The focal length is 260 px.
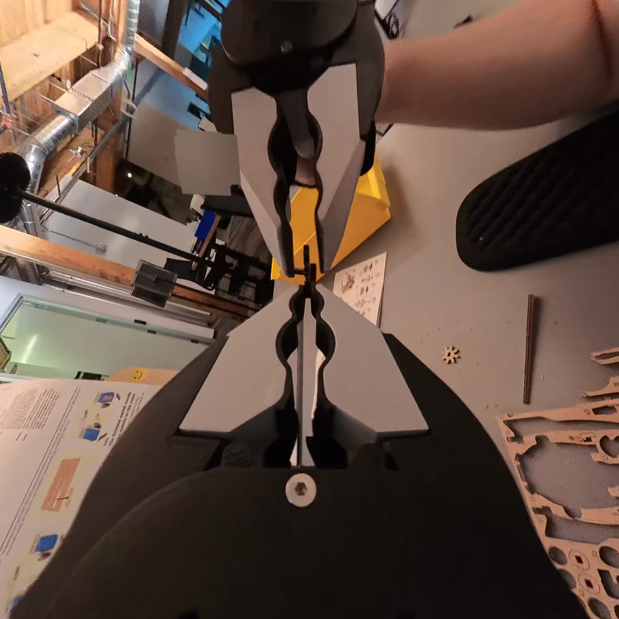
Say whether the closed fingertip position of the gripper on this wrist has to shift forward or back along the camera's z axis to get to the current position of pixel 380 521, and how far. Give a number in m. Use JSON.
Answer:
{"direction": "back", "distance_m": 0.107}

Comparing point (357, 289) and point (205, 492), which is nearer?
point (205, 492)

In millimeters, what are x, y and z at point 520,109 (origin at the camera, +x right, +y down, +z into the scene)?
(199, -189, 245)

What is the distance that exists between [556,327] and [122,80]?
6.78 meters

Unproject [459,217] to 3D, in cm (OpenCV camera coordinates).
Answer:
(19.6, -12.1, 34.0)

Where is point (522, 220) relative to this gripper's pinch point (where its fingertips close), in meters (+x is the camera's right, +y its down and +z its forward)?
(0.224, -0.080, 0.121)

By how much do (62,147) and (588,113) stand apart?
6.59 metres

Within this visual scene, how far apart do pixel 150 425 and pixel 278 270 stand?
576 millimetres

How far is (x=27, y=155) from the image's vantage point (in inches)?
119.96

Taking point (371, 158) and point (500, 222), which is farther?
point (500, 222)

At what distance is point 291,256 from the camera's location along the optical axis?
0.14m

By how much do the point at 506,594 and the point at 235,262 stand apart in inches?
197.24

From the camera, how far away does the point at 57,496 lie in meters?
0.35

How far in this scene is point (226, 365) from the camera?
83mm

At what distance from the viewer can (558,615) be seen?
0.129 ft

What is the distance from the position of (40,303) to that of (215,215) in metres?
2.85

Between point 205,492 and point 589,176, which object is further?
point 589,176

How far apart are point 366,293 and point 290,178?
329 millimetres

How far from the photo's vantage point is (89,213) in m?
4.70

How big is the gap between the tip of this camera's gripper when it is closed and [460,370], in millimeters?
239

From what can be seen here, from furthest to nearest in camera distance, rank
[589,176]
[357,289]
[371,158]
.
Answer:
[357,289]
[589,176]
[371,158]

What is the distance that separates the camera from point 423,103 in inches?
9.63

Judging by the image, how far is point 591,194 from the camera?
0.23 m

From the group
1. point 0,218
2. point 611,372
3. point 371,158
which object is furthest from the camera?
point 0,218

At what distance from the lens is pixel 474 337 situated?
29.5cm

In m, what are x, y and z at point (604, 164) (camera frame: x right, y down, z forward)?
(0.262, -0.128, 0.231)

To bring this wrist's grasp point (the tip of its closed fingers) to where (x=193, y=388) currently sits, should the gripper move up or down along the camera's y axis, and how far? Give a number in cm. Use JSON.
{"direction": "down", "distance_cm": 3.7}
